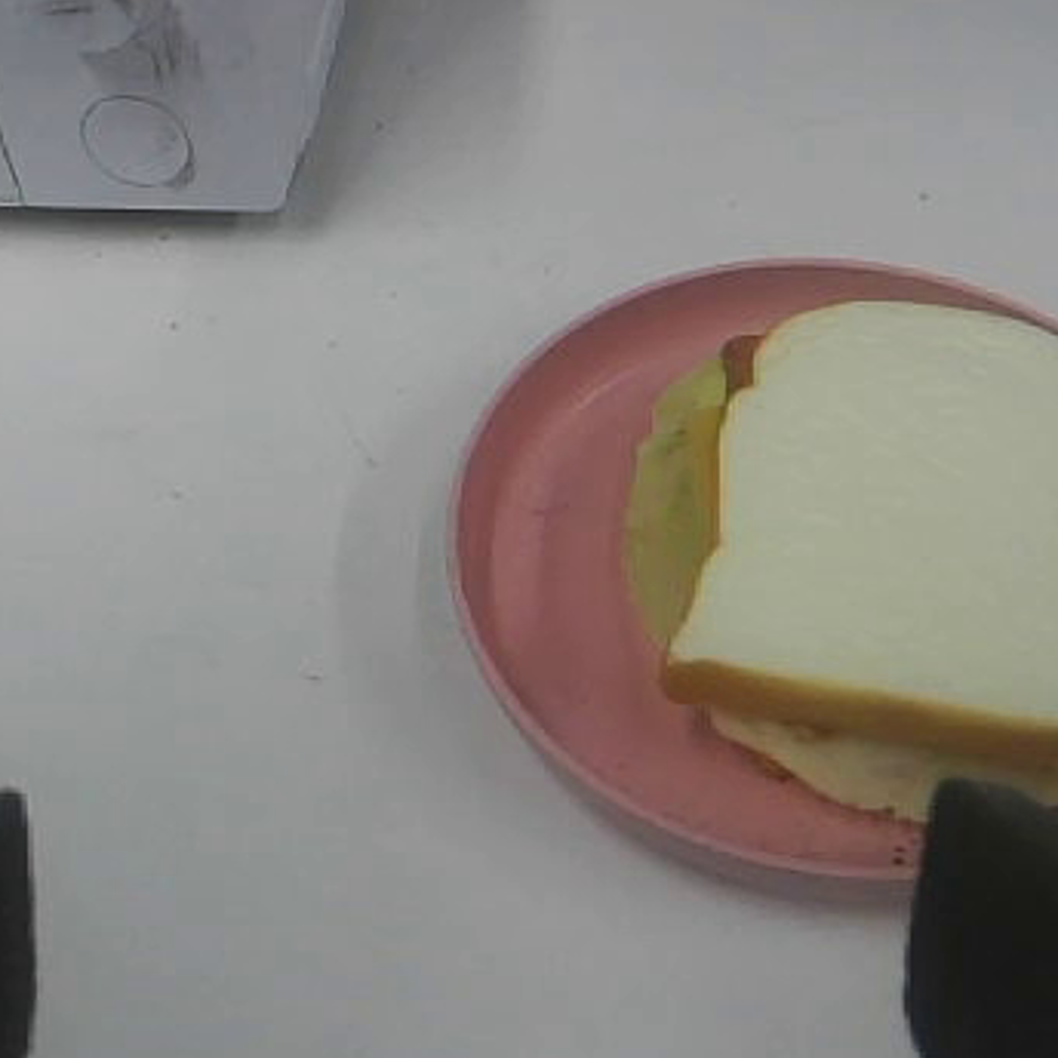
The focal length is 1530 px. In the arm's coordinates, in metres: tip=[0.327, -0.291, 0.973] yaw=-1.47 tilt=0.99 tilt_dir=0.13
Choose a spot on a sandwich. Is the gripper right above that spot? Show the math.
Sandwich: at (905, 542)
Where the gripper would land: below the picture
Gap right in the picture: about 0.105 m
Gap up in the picture: about 0.169 m
Picture right, in the arm's axes = (cos(yaw), sin(yaw)) = (cos(-1.47), sin(-1.47)) = (0.101, -0.995)
Picture up, in the arm's axes = (-sin(yaw), cos(yaw)) = (0.995, 0.101)
Move = gap right * picture right + gap up * picture up = 0.105 * (0.101, -0.995) + 0.169 * (0.995, 0.101) = (0.179, -0.087) m
New position = tip + move = (0.327, -0.291) + (0.179, -0.087) = (0.506, -0.378) m
Length of the move = sqrt(0.179^2 + (-0.087)^2) = 0.199 m
Lined up (within 0.02 m)? 0.199 >= 0.02, so no
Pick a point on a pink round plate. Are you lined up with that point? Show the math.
Pink round plate: at (515, 542)
Where the gripper would land: below the picture
Gap right in the picture: about 0.009 m
Gap up in the picture: about 0.206 m
Picture right, in the arm's axes = (cos(yaw), sin(yaw)) = (cos(-1.47), sin(-1.47)) = (0.101, -0.995)
Picture up, in the arm's axes = (-sin(yaw), cos(yaw)) = (0.995, 0.101)
Move = gap right * picture right + gap up * picture up = 0.009 * (0.101, -0.995) + 0.206 * (0.995, 0.101) = (0.206, 0.012) m
New position = tip + move = (0.327, -0.291) + (0.206, 0.012) = (0.533, -0.279) m
Length of the move = sqrt(0.206^2 + 0.012^2) = 0.206 m
Lined up (within 0.02 m)? 0.206 >= 0.02, so no
